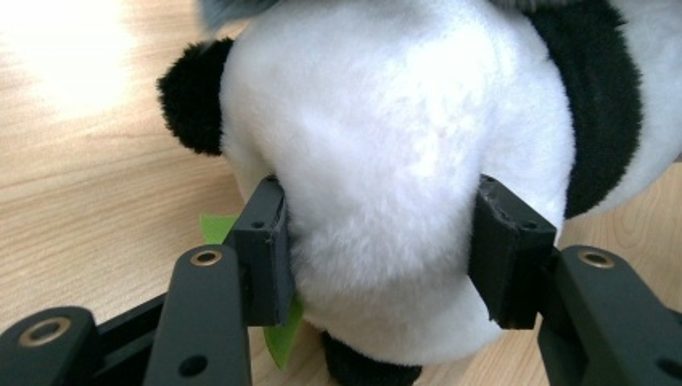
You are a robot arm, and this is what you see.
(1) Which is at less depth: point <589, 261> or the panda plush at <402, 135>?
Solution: It looks like point <589, 261> is nearer.
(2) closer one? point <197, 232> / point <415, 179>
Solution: Point <415, 179>.
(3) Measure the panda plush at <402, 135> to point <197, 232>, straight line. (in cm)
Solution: 9.8 cm or so.
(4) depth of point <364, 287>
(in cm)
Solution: It's about 9.7 cm away.
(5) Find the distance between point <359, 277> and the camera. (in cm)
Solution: Roughly 9.6 cm.
